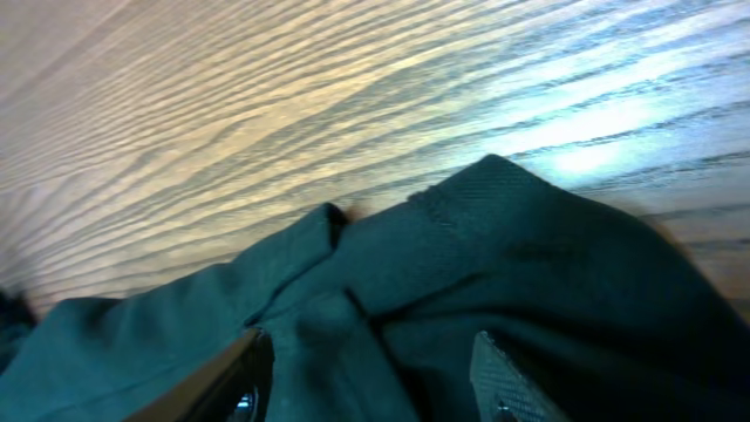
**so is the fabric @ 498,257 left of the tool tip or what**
No

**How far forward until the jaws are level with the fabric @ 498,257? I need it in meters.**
Roughly 0.016 meters.

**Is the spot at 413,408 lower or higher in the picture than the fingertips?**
Lower.

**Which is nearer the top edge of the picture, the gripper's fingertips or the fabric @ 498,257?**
The fabric @ 498,257.

